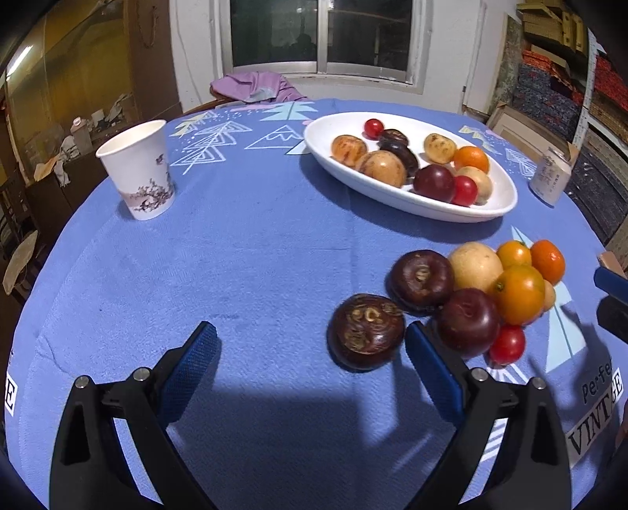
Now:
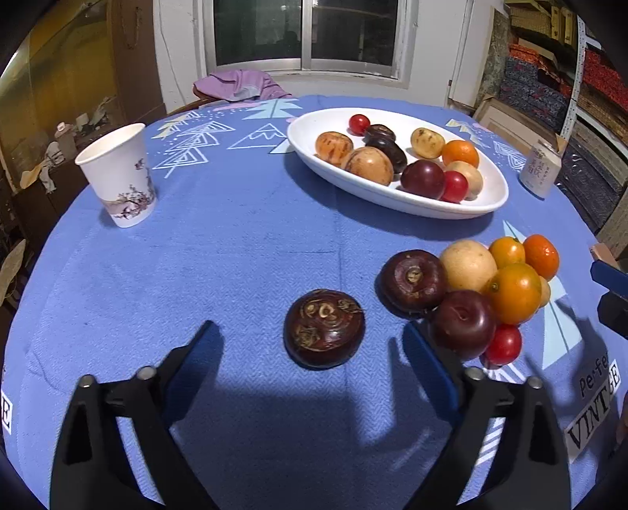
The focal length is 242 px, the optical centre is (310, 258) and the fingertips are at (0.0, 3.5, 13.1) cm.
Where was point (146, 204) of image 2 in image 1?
[164, 199]
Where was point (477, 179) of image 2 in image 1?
[486, 184]
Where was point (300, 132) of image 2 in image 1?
[316, 135]
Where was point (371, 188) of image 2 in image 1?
[384, 190]
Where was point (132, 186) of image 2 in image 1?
[151, 180]
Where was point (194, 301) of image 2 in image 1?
[210, 291]
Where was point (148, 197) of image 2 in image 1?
[166, 191]
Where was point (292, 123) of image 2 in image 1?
[308, 126]
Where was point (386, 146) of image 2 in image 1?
[399, 150]
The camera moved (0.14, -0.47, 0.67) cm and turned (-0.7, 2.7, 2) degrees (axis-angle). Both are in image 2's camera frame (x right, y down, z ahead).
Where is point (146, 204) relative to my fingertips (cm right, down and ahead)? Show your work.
Match in image 1: (164, 199)
Lens distortion: too large to triangulate
Depth ~ 18.6 cm
Right of the camera ~ -15.5 cm
Down from the camera ~ -5.1 cm
From the fingertips = (right, down, depth) - fingertips = (-15.5, -5.1, 18.6) - (0.0, 3.5, 13.1) = (-15.5, -8.6, 5.5) cm
Would the fingertips close on that exact spot? no
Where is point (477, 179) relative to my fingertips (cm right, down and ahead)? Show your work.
Match in image 1: (486, 184)
Lens distortion: too large to triangulate
Depth ~ 19.0 cm
Right of the camera ~ 16.6 cm
Down from the camera ~ -7.9 cm
From the fingertips = (right, down, depth) - fingertips = (16.6, -7.9, 19.0) - (0.0, 3.5, 13.1) = (16.6, -11.4, 5.9) cm
Would the fingertips close on that exact spot? no
